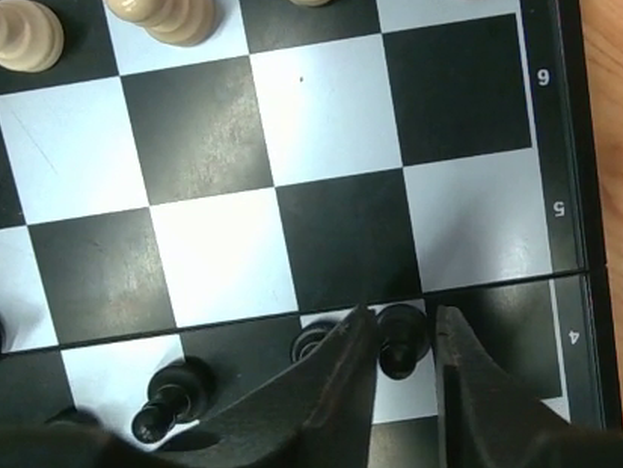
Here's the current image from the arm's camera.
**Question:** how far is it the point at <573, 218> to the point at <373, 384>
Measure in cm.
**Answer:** 6.4

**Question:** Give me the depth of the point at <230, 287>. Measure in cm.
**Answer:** 16.8

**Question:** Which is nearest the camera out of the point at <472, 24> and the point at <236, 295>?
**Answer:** point at <472, 24>

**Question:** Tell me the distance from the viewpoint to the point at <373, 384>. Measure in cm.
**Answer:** 13.1

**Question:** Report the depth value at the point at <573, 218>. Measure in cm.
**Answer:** 14.9

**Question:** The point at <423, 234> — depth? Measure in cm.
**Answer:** 15.6

